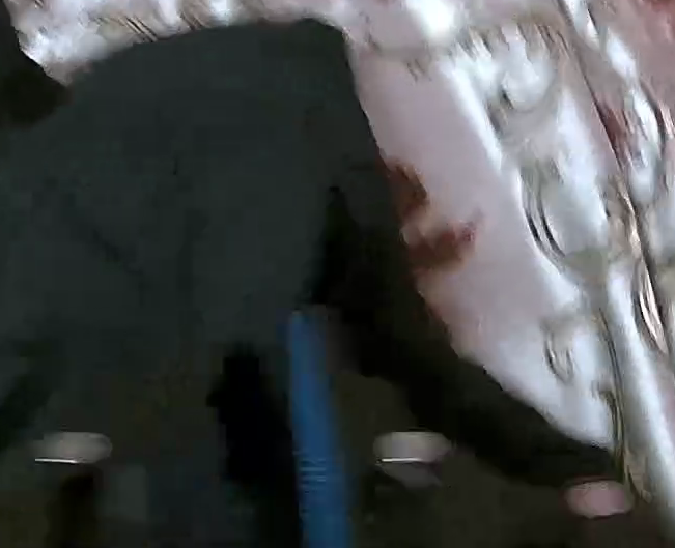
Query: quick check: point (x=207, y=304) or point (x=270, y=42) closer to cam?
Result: point (x=207, y=304)
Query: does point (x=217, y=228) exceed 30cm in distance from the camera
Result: no
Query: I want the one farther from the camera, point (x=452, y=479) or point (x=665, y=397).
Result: point (x=665, y=397)
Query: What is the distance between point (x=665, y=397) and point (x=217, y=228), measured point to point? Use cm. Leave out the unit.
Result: 15.0
